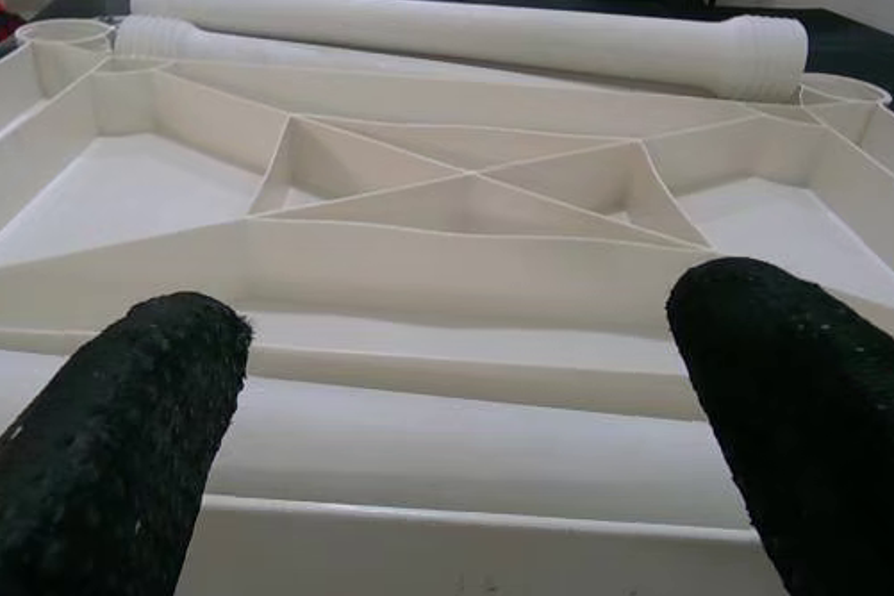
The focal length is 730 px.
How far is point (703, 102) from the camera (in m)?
0.376
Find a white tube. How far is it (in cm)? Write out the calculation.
Location: (750, 57)
Edge pixels: (130, 6), (806, 62)
Span in pixels = sqrt((806 - 130)^2 + (62 - 6)^2) = 678 px
Physical span ≈ 39.1 cm
Depth = focal length * physical span / span in pixels = 730 * 39.1 / 678 = 42.1 cm
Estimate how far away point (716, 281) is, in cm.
9.4
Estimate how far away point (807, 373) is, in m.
0.074
